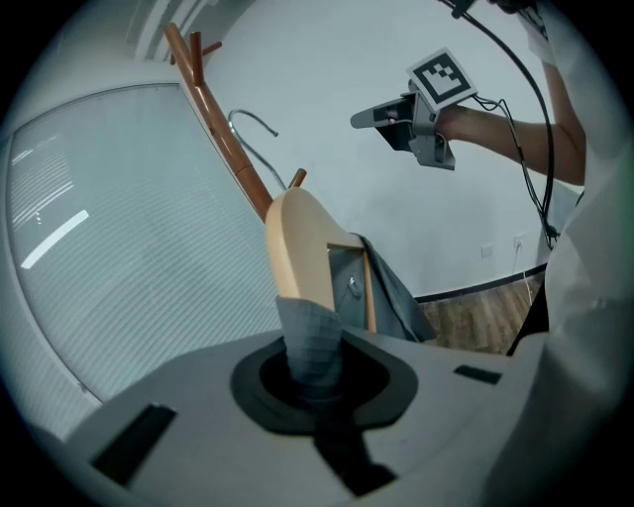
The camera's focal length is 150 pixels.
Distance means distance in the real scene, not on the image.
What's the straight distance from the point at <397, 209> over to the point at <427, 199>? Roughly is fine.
Approximately 15 cm.
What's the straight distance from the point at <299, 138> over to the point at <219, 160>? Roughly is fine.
Approximately 41 cm.
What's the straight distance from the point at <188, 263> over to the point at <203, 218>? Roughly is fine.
Approximately 19 cm.
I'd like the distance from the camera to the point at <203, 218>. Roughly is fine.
Estimated at 50 cm.
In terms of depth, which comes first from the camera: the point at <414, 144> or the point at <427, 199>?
Pretty sure it's the point at <414, 144>.
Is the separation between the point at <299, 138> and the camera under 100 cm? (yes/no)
yes
